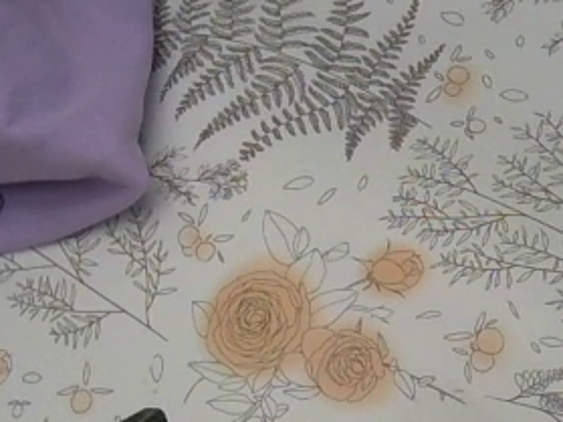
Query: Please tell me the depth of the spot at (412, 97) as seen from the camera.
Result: 32.0 cm
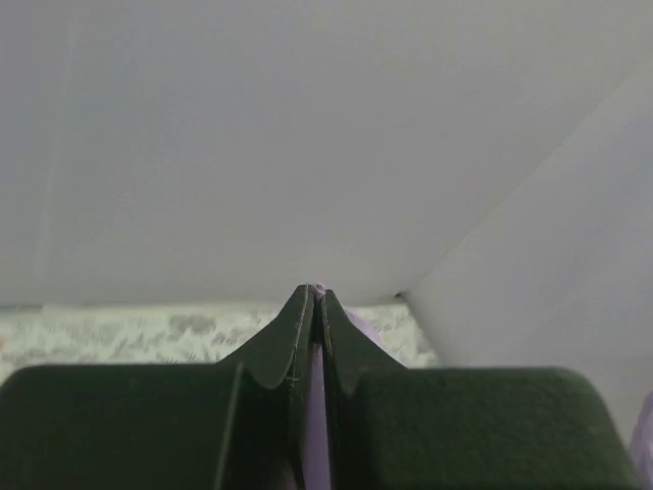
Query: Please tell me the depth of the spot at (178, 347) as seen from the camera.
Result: 62.6 cm
